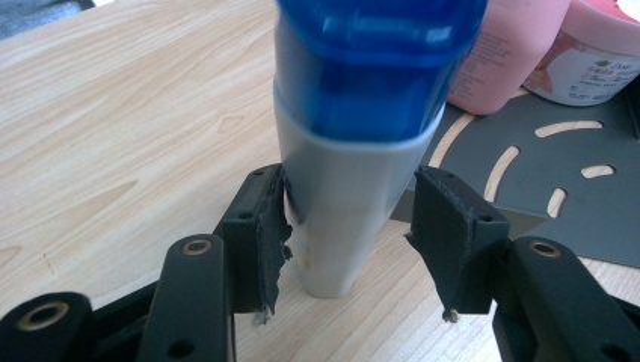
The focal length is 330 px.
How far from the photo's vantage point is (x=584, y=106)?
0.822ft

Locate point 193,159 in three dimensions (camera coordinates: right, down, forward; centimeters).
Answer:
(-8.6, -1.5, 22.4)

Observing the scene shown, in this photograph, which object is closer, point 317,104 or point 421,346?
point 317,104

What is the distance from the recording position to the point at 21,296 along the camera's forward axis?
7.03 inches

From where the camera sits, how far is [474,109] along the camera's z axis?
236 mm

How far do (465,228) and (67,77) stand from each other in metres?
0.309

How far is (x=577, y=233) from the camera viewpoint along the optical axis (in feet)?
0.669

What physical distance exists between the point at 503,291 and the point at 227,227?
64 mm

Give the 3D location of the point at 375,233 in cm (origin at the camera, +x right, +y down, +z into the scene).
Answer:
(2.1, 1.9, 12.3)

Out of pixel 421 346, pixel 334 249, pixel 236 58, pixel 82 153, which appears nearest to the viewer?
pixel 334 249

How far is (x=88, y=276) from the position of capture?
0.185 meters

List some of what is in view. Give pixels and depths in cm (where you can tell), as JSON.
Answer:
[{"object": "grey bottle", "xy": [343, 219], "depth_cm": 9.4}, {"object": "glossy blue cap", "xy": [378, 68]}]

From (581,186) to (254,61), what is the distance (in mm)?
259

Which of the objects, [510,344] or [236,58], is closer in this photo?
[510,344]

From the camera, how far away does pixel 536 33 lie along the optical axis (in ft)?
0.592

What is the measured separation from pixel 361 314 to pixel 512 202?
12.4cm

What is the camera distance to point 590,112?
0.251 meters

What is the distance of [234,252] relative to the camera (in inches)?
3.03
